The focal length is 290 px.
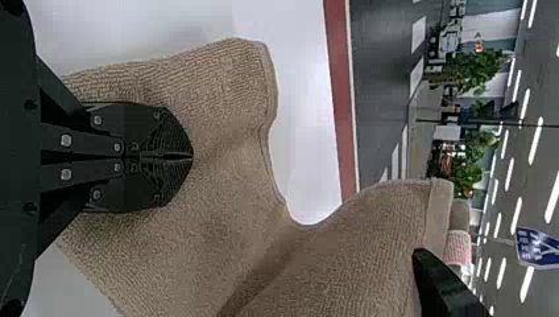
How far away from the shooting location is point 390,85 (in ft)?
11.555

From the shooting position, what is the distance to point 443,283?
151mm
